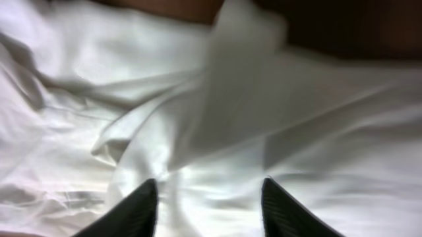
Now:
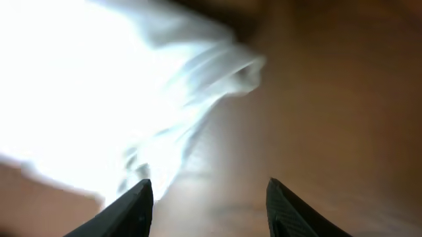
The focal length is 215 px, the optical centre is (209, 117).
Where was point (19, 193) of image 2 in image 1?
out of view
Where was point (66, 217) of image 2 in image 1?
out of view
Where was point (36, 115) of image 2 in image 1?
out of view
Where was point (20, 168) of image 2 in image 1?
out of view
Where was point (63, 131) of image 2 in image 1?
out of view
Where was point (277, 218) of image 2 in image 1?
on the gripper
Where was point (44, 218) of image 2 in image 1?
out of view
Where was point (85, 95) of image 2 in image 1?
out of view
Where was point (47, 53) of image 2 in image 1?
out of view
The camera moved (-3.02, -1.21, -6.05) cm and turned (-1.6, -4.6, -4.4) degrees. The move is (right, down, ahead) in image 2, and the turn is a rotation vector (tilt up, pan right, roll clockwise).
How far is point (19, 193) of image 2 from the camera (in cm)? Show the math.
Match in image 1: out of view, so can't triangulate
Depth: about 26.5 cm
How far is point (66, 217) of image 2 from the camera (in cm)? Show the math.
Match in image 1: out of view, so can't triangulate
Depth: about 27.1 cm
